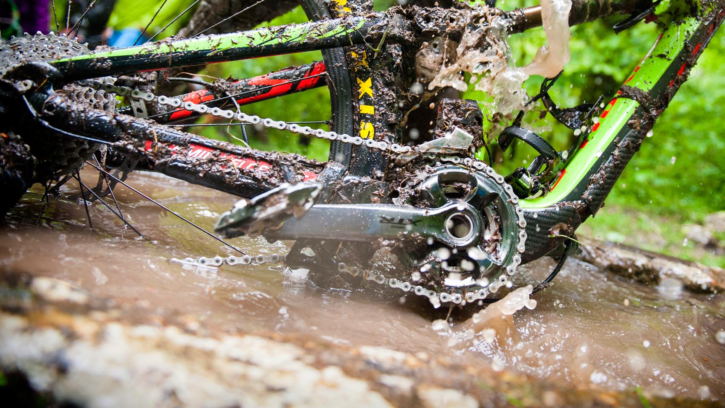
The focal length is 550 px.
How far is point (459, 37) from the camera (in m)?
0.511
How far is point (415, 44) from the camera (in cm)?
50.5
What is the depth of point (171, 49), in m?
0.447
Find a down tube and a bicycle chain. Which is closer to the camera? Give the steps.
Down tube: pixel (636, 107), depth ≈ 54.7 cm
Bicycle chain: pixel (347, 140), depth ≈ 47.4 cm
Compare the depths: 47.4 < 54.7
Answer: bicycle chain
